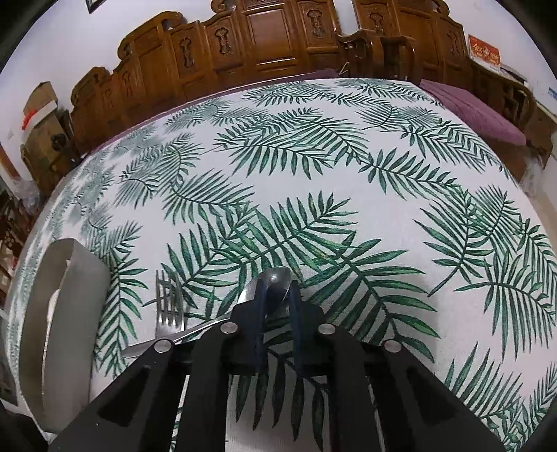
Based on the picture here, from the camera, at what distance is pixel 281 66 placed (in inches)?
32.89

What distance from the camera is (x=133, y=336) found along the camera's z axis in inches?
5.06

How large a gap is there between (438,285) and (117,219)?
1.137 feet

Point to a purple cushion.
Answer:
[477,111]

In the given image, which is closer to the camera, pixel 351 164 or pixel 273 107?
pixel 351 164

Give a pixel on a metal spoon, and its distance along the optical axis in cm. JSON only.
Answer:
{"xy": [275, 280], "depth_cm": 12.1}

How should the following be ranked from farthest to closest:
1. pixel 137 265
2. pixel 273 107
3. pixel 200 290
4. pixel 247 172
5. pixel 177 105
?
pixel 177 105 → pixel 273 107 → pixel 247 172 → pixel 137 265 → pixel 200 290

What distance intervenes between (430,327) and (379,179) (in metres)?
0.133

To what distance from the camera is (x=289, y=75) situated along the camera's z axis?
86.3 cm

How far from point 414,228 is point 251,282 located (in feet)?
0.416

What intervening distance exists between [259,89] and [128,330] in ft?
1.702

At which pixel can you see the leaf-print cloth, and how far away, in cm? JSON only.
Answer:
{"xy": [313, 156], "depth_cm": 21.1}

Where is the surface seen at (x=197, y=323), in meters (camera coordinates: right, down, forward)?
(-0.054, 0.060, 0.130)

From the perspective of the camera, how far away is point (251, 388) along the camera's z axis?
3.93 inches

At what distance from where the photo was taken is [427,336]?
0.310 ft

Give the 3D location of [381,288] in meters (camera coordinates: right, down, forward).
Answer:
(0.065, 0.034, 0.121)

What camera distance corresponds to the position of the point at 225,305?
0.443 ft

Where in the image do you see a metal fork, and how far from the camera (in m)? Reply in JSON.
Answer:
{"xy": [169, 306], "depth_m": 0.141}

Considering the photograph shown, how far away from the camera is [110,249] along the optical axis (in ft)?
0.642

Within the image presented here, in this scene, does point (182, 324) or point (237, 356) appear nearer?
point (237, 356)

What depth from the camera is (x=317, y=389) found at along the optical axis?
94 millimetres
